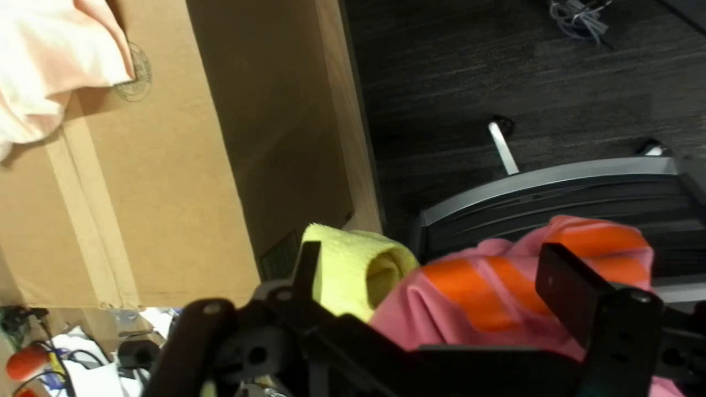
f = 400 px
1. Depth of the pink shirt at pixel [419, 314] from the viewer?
7.6 inches.
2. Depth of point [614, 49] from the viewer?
41.5 inches.
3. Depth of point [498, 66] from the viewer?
45.3 inches.
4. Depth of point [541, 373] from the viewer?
3.5 inches.
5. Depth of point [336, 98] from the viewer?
22.5 inches.
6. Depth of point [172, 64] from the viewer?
13.1 inches.
